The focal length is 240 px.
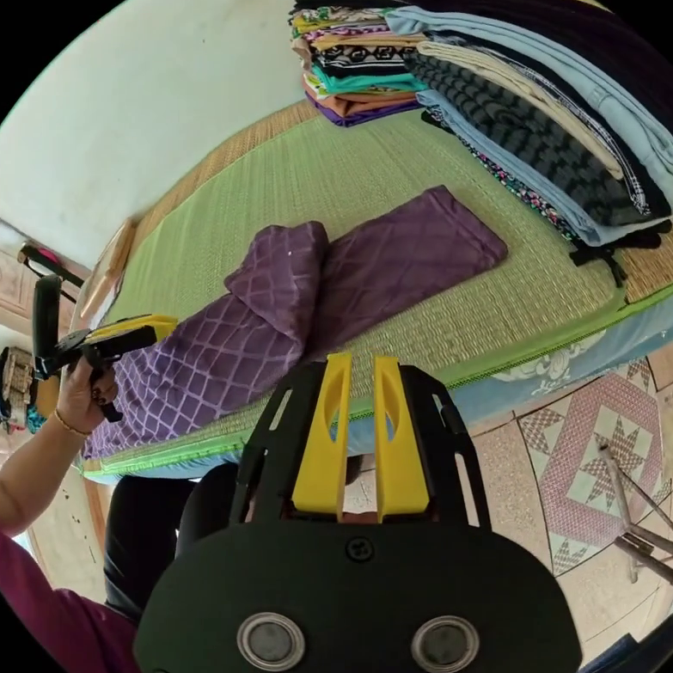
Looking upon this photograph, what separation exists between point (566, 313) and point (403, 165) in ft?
1.240

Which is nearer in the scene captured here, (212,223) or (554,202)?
(554,202)

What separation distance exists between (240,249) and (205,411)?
31.7cm

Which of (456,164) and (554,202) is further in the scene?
(456,164)

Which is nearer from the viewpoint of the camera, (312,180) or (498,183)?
(498,183)

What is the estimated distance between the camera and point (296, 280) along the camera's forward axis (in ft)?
1.066

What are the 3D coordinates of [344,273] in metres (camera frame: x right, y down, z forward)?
(0.010, -0.088, 0.335)

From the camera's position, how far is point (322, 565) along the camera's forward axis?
3.7 cm

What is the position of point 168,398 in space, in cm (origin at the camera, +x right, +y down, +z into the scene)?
(-32.2, 10.7, 39.4)

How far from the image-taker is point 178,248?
0.620 metres

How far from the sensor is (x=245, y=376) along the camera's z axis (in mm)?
335

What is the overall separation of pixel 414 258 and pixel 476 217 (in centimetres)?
10.5

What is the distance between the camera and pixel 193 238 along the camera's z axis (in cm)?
59.5

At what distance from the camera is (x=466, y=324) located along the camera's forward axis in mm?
257

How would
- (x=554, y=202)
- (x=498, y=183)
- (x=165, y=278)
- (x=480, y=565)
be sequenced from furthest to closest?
(x=165, y=278) → (x=498, y=183) → (x=554, y=202) → (x=480, y=565)

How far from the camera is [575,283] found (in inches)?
8.33

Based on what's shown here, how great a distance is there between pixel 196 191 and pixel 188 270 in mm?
460

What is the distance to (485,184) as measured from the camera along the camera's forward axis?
12.26 inches

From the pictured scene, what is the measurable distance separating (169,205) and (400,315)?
111.6 centimetres

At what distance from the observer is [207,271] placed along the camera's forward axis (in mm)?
497

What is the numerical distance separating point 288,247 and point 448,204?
0.238 meters

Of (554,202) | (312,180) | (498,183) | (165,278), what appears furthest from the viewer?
(165,278)

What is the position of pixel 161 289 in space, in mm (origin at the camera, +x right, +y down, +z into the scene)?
(-491, -142, 584)
